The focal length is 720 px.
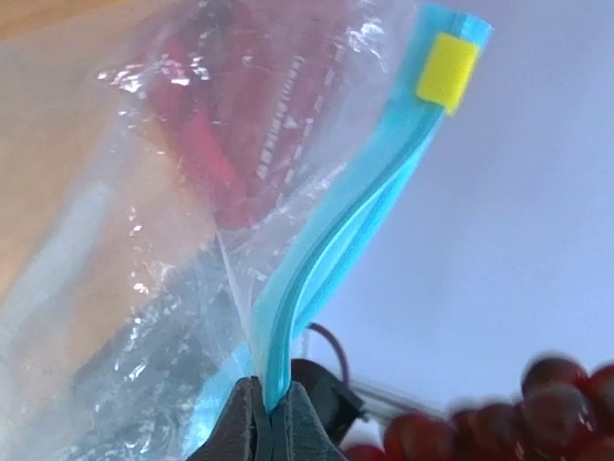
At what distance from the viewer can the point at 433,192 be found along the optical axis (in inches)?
28.69

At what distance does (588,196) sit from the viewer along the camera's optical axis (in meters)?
0.67

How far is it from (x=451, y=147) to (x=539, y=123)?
83 millimetres

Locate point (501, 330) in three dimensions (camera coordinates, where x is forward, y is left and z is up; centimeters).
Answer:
(77.6, -20.9, -10.9)

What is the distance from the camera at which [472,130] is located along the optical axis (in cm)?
68.0

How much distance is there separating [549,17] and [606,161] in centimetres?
13.3

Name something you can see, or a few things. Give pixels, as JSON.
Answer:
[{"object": "blue zipper", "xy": [337, 255]}]

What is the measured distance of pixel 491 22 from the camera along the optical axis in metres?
0.63

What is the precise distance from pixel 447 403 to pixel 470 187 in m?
0.29

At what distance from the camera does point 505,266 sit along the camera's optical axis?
735 millimetres

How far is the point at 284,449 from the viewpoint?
0.10 meters

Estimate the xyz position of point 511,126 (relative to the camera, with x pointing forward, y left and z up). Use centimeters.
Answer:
(66.4, -18.2, 9.1)

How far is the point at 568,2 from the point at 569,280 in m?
0.26

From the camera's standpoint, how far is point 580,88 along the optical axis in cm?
62.5

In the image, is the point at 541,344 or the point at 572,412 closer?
the point at 572,412

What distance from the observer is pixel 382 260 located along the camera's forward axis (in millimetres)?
798
